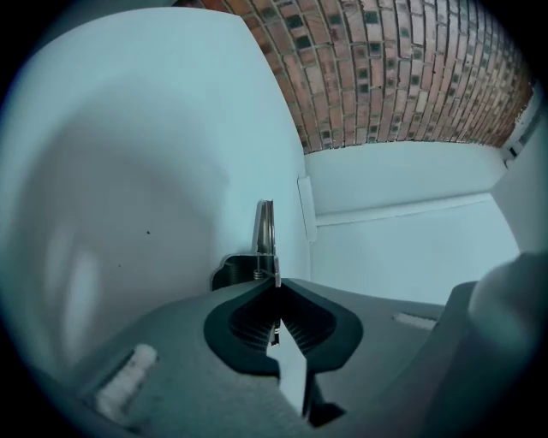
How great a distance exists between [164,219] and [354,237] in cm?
53.5

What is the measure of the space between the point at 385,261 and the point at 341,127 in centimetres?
60.0

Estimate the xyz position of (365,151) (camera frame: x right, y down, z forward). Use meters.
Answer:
(0.456, -0.328, 0.544)

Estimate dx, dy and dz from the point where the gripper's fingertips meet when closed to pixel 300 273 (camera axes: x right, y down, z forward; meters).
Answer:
(0.059, 0.100, 0.215)

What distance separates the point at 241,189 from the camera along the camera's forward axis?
134mm

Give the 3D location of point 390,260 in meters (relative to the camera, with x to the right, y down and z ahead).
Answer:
(0.414, 0.161, 0.362)

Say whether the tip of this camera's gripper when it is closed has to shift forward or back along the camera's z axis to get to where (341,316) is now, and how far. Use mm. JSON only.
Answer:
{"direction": "back", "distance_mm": 58}

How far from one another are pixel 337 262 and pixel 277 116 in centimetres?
50.7

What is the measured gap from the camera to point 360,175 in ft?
1.69

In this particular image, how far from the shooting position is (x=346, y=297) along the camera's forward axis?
6.7 centimetres

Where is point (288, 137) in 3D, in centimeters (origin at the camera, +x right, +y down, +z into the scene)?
(4.1, -24.7, 36.8)

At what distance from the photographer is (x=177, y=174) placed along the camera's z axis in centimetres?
7.0

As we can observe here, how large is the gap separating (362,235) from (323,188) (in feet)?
0.87

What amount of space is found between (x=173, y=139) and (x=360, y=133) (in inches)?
29.30

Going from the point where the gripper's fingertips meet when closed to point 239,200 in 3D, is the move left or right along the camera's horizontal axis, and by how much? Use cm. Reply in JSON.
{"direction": "left", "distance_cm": 4.5}

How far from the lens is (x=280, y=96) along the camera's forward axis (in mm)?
350

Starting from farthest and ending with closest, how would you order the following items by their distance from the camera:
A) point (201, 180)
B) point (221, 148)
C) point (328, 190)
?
point (328, 190) > point (221, 148) > point (201, 180)

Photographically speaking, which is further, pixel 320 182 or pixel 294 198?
pixel 320 182

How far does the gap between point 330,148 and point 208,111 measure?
2.278ft

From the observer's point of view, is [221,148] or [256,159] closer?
[221,148]

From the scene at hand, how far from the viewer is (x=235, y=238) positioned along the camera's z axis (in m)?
0.12

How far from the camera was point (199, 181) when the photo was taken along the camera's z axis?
0.283ft

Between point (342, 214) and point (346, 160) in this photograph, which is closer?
point (342, 214)

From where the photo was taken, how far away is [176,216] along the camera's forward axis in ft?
0.22

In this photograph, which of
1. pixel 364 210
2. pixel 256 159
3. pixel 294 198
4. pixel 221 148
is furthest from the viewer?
pixel 364 210

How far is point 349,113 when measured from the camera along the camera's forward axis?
42.4 centimetres

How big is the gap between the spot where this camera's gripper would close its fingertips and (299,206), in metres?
0.29
